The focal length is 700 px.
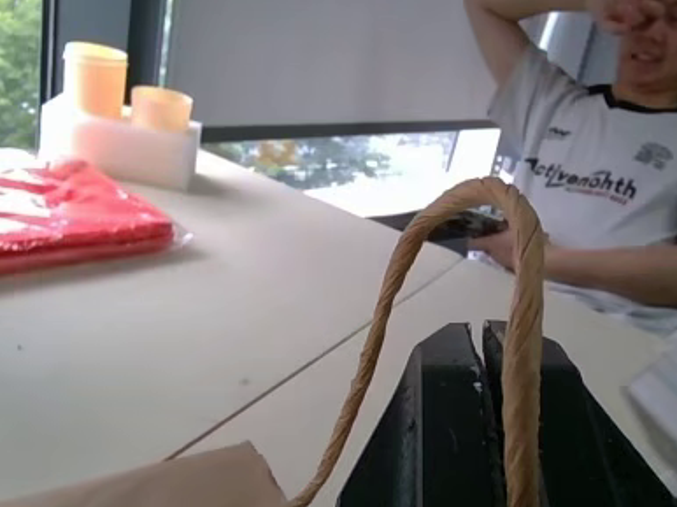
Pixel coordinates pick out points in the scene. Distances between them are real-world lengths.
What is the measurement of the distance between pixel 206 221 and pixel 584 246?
59.0 centimetres

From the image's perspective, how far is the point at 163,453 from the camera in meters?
0.37

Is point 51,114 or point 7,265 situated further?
point 51,114

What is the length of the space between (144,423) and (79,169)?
1.192 feet

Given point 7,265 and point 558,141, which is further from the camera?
point 558,141

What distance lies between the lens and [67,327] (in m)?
0.46

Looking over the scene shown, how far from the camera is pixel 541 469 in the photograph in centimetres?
6.1

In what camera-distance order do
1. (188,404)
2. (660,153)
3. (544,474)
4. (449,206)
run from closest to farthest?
(544,474), (449,206), (188,404), (660,153)

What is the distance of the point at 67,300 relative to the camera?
19.53 inches

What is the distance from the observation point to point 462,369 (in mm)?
74

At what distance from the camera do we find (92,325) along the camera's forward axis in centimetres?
47.2

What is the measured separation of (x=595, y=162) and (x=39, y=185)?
75.4 cm

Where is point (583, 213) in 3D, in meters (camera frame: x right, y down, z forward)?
(0.367, -0.061, 1.017)

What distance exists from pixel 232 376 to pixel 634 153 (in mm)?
770

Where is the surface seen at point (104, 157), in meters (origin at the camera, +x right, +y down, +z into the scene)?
(-0.232, -0.095, 0.724)

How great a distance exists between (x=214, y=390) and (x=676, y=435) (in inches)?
11.80

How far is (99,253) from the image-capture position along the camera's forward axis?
0.56 metres

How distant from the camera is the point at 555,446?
6.4 cm

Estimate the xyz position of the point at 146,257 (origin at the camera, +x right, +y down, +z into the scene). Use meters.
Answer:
(-0.156, 0.004, 0.585)

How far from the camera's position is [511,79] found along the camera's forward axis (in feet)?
3.53

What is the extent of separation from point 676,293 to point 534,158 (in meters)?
0.31

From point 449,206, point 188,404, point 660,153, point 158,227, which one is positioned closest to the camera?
point 449,206

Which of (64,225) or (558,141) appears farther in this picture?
(558,141)
